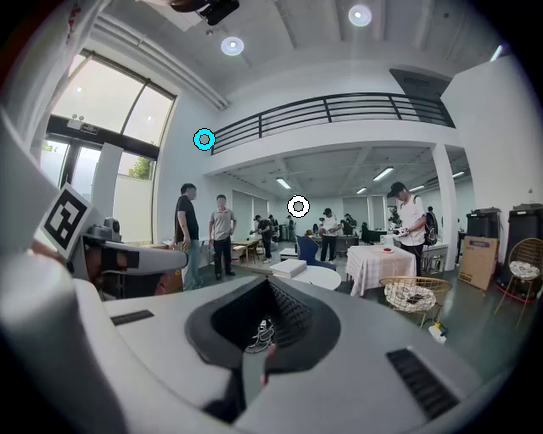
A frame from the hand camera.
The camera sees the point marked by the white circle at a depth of 18.8 ft.
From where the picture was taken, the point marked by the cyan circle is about 10.1 ft away.
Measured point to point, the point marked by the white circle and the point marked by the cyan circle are 14.7 ft apart.
